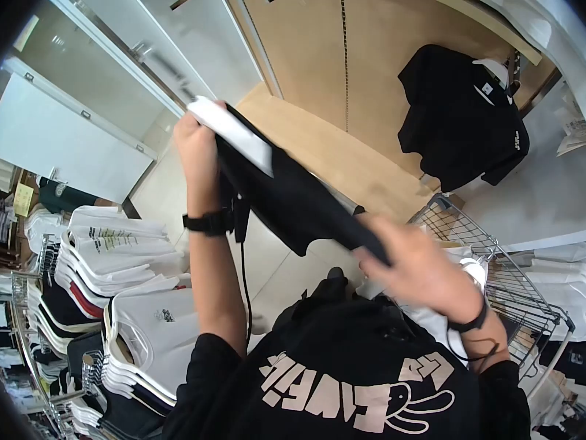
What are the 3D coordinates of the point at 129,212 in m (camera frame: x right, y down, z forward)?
(-1.795, -0.101, 1.990)

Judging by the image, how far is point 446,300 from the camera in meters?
0.176

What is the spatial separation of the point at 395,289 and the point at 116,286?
941 millimetres

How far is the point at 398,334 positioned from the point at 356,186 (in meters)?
1.129

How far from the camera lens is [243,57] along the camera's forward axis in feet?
4.374

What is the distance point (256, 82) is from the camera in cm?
160.1

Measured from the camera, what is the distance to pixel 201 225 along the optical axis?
12.14 inches

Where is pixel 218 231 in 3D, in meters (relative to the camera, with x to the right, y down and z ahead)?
(-0.113, 0.017, 0.331)

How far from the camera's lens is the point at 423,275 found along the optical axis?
17.1 cm

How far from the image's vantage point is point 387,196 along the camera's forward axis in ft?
4.440

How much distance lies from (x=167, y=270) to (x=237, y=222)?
883 millimetres

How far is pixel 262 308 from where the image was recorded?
149.8cm

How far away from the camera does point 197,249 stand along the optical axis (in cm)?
30.8

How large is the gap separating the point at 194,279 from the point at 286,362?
0.189 metres

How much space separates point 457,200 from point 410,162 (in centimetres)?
46.2

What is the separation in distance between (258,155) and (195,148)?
0.116 meters

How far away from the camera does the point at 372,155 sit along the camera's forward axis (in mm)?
1361

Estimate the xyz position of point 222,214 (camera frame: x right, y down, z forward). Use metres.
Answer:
(-0.109, -0.009, 0.335)
